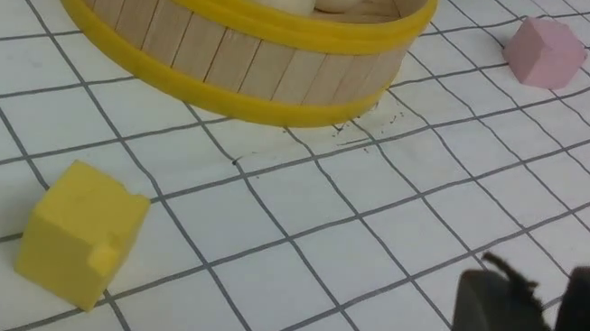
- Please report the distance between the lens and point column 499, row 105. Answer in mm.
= 540
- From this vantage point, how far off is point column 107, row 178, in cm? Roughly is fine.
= 31
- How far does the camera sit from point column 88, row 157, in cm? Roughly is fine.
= 36
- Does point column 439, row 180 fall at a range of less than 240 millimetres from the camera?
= no
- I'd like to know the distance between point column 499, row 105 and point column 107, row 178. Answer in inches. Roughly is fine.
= 12
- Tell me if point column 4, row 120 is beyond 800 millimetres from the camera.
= no
